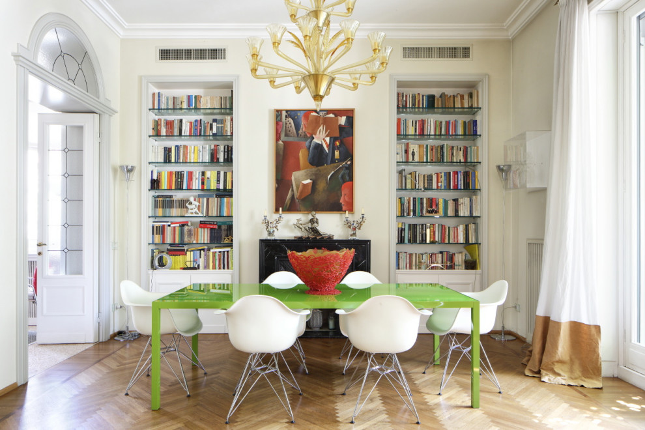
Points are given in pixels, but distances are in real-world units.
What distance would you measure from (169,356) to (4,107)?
8.48 ft

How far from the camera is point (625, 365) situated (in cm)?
354

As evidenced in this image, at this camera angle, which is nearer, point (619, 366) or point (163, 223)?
point (619, 366)

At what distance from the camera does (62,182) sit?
4762 mm

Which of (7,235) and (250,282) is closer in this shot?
(7,235)

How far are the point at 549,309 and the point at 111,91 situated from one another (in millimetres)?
5265

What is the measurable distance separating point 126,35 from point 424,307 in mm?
4847

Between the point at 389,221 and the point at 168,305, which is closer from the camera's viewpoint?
the point at 168,305

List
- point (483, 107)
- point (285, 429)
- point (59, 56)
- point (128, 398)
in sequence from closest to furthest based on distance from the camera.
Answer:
point (285, 429)
point (128, 398)
point (59, 56)
point (483, 107)

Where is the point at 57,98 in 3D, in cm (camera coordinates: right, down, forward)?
(-269, -118, 427)

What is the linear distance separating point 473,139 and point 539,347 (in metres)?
2.72

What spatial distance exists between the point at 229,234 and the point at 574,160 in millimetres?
3810

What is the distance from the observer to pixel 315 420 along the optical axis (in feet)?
9.21

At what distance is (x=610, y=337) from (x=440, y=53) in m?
3.62

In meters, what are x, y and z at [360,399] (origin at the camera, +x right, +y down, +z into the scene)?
(0.28, 1.38, 3.15)

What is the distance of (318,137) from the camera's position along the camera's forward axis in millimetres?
5254

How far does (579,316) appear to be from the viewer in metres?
3.49

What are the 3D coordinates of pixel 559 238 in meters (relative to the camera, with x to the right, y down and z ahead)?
(2.02, 0.20, 3.60)

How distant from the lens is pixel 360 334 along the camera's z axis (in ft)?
9.50

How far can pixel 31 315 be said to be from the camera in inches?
217

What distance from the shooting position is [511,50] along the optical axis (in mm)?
5250

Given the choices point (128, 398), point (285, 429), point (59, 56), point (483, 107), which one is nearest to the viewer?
point (285, 429)

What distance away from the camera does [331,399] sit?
124 inches
